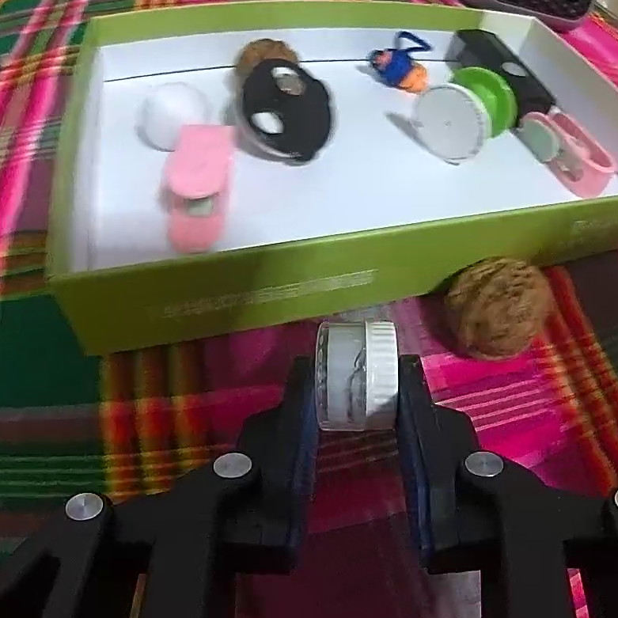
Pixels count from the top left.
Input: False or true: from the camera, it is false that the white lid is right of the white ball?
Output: false
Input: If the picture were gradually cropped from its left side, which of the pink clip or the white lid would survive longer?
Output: the white lid
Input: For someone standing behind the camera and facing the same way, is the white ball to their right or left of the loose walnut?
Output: left
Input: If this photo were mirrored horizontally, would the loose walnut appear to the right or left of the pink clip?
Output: left
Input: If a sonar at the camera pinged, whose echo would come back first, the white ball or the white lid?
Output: the white lid
